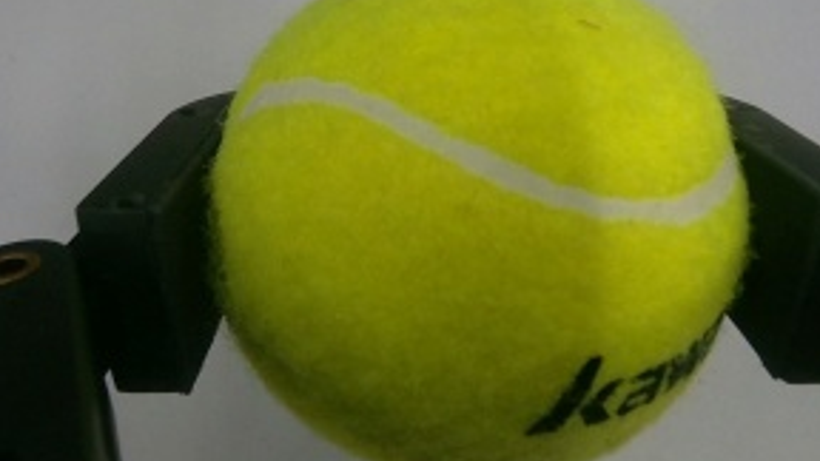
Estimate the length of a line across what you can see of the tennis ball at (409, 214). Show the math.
Physical size ≈ 6.5 cm
Opposite edges: (214, 214), (744, 214)
Size in the image = 744 - 214 = 530 px
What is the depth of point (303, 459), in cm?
17.5
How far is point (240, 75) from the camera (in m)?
0.20
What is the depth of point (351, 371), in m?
0.07
